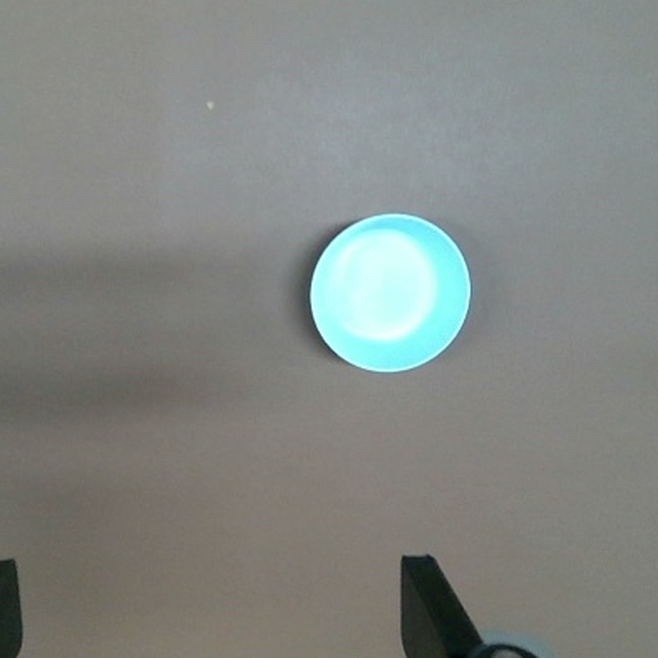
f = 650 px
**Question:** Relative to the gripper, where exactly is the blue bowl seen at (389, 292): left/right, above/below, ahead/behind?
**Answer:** Right: 12 centimeters, up: 5 centimeters, forward: 35 centimeters.

